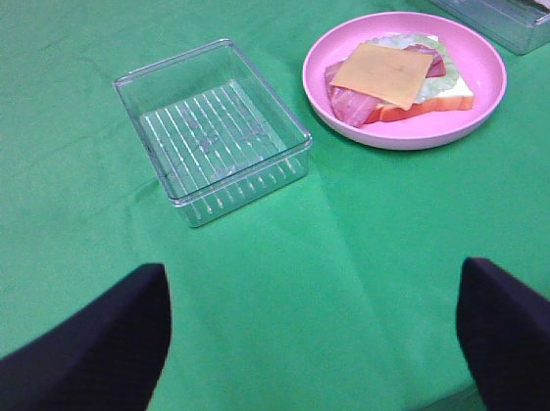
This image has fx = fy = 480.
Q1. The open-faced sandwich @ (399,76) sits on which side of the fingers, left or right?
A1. Right, that's it.

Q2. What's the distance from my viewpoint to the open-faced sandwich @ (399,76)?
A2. It's about 0.503 meters away.

